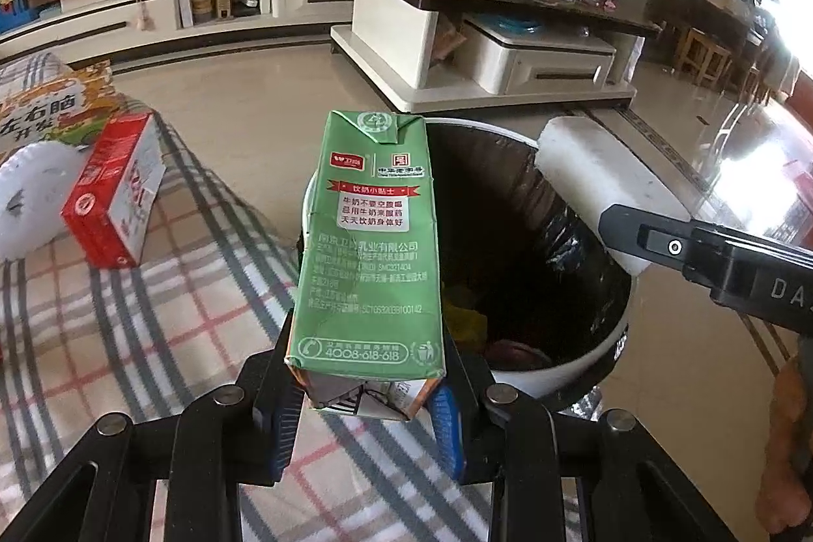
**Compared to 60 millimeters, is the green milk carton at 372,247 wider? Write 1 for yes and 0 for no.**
0

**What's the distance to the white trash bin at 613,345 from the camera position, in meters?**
around 0.167 meters

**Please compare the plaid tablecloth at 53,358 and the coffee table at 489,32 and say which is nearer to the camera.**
the plaid tablecloth

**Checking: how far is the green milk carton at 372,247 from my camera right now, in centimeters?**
around 9.5 centimeters

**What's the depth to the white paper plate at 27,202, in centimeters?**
around 17.4 centimeters

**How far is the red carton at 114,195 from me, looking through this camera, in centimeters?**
around 17.3 centimeters

